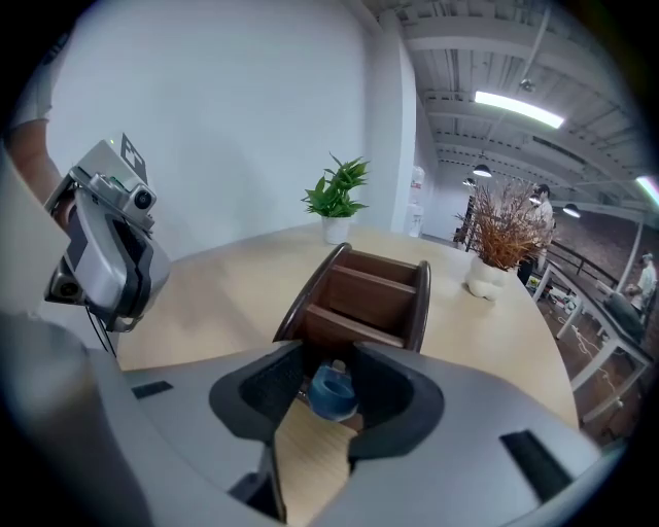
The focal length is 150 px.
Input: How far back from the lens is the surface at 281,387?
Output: 72 millimeters
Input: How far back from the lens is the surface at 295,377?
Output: 85 millimeters
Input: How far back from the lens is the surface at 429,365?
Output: 60 millimeters
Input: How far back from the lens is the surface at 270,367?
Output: 66 millimeters
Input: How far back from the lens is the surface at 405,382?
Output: 55 millimeters
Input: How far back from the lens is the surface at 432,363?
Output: 61 millimeters
